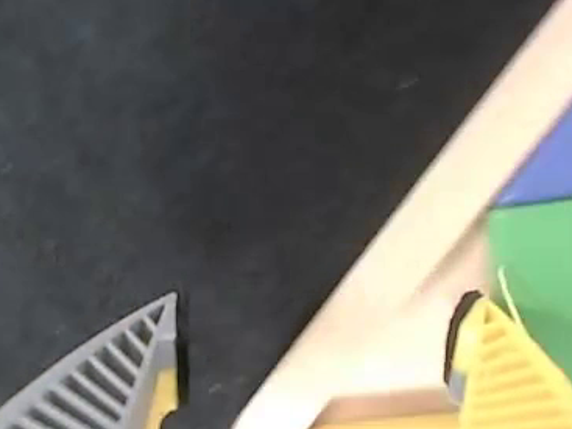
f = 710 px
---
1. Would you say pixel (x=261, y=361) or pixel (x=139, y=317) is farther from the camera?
pixel (x=261, y=361)
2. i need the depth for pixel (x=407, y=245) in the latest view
128 millimeters
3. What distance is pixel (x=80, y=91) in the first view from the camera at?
134 millimeters
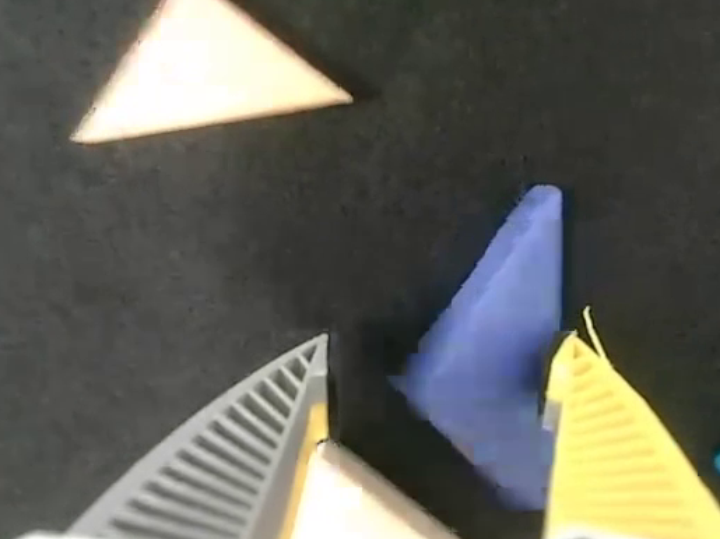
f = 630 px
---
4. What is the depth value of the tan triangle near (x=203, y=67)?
107 millimeters
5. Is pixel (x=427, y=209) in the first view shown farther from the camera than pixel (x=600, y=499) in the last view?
yes
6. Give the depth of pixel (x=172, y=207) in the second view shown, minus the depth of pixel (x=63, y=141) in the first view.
-23 millimeters
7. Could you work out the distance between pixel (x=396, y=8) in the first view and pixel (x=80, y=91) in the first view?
60 millimeters
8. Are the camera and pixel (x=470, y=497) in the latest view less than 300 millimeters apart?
yes
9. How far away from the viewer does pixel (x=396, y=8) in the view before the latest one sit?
125 millimeters
